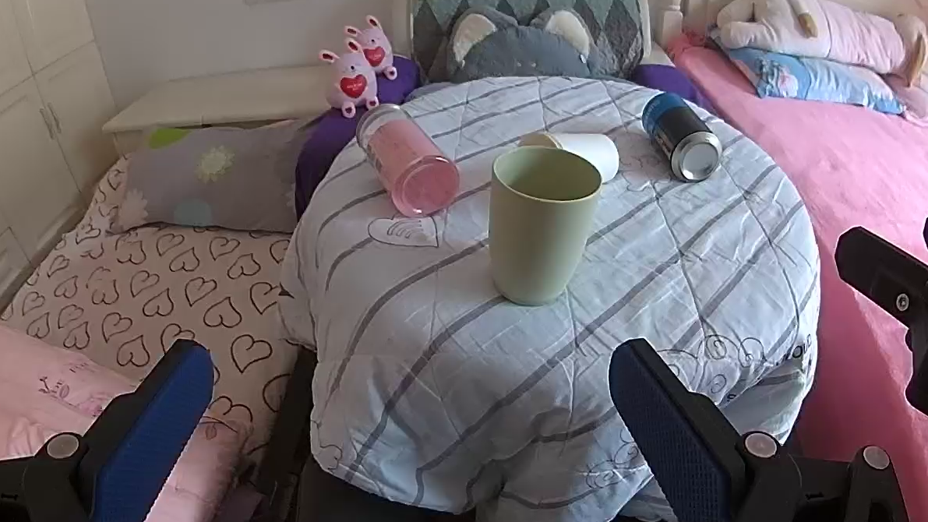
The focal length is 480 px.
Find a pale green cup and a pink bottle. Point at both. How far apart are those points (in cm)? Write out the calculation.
Pale green cup: pixel (544, 224), depth ≈ 30.3 cm
Pink bottle: pixel (411, 170), depth ≈ 43.4 cm
Gap across the image ≈ 9.6 cm
Depth gap = 43.4 − 30.3 = 13.1 cm
Distance = √(gap across the image² + depth gap²) = √(9.6² + 13.1²) = 16.2 cm
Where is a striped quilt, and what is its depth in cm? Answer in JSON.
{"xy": [575, 340], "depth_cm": 32.3}
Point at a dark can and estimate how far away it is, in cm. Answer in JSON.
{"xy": [682, 146], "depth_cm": 44.5}
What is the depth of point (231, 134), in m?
1.290
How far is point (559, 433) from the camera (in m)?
0.317
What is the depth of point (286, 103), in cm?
142.1
